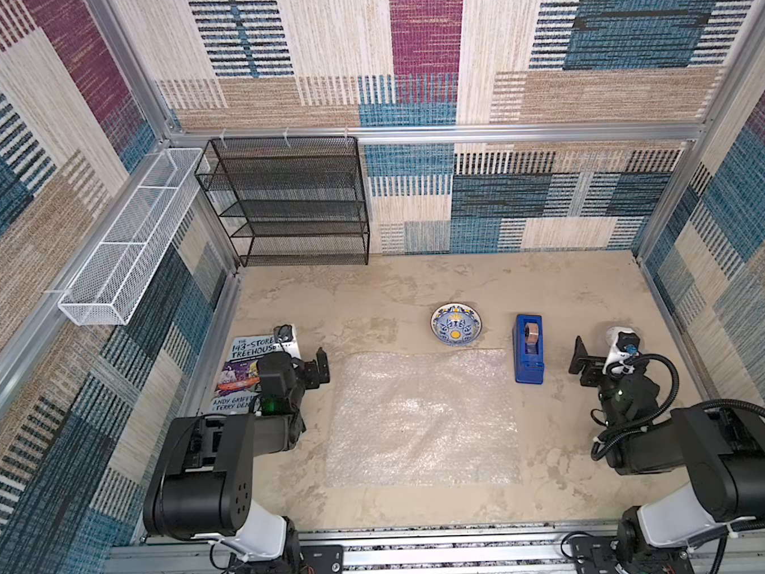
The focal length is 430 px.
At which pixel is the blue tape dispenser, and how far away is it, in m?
(528, 336), 0.977 m
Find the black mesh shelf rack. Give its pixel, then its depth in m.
(298, 201), 1.128 m
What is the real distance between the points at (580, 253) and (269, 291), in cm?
88.9
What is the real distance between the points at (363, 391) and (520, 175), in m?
0.654
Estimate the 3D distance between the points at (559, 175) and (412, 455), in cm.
76.1
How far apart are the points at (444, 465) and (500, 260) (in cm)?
61.5
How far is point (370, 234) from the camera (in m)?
1.184
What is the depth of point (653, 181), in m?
1.091
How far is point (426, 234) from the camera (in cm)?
122.1
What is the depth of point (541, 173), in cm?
107.6
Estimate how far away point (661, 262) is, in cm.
118.5
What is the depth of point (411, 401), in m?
0.942
